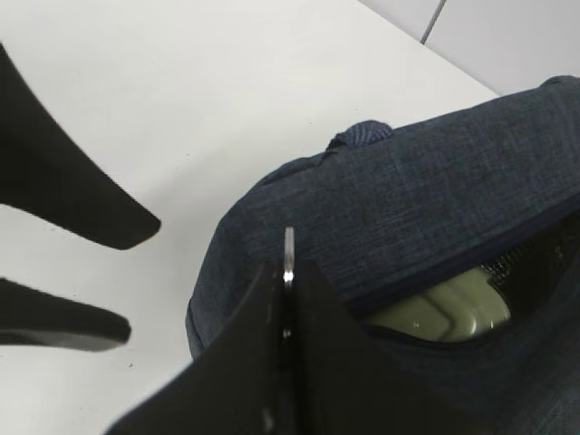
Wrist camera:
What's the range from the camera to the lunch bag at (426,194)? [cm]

roughly 15.3 centimeters

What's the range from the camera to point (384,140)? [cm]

roughly 15.3 centimeters

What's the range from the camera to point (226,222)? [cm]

roughly 15.9 centimeters

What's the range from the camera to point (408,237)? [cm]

roughly 15.0 centimeters

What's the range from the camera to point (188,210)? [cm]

roughly 35.5 centimeters

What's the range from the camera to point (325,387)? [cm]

roughly 6.6 centimeters

